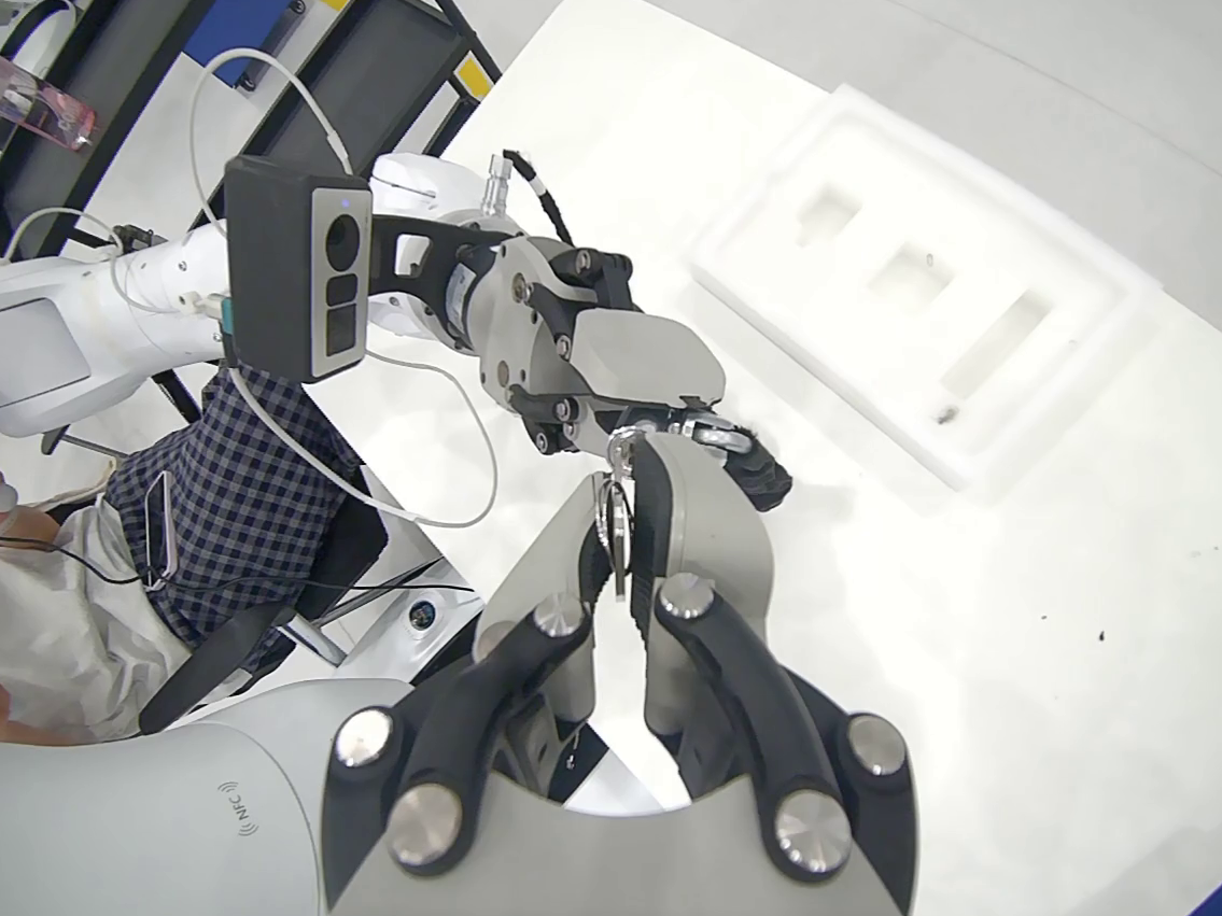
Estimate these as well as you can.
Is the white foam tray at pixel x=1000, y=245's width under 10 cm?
No

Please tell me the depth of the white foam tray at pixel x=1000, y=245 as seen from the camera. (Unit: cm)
About 39.6 cm

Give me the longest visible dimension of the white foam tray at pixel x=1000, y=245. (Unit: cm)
About 33.7 cm

